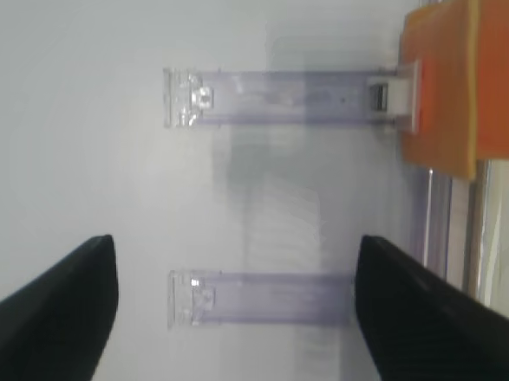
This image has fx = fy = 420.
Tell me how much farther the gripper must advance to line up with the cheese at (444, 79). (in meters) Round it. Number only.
0.10

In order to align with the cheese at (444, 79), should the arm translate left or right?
right

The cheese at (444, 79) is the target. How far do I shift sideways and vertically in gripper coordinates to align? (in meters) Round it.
right by 0.10, then up by 0.03

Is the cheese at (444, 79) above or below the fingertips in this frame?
above

